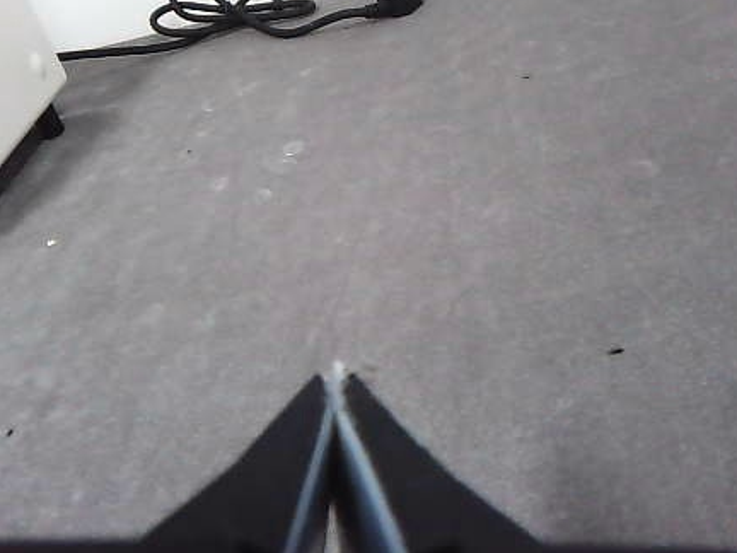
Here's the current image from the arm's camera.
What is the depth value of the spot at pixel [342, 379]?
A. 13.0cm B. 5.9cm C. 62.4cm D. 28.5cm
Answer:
A
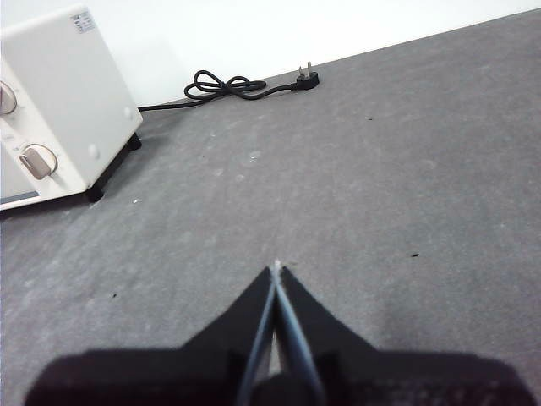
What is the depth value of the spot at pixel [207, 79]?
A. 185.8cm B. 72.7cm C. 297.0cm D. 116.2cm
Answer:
B
